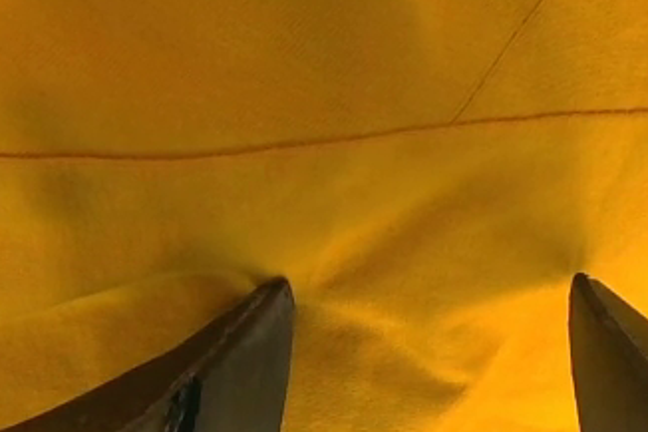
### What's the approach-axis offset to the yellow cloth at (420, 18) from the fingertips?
approx. 2.1 centimetres

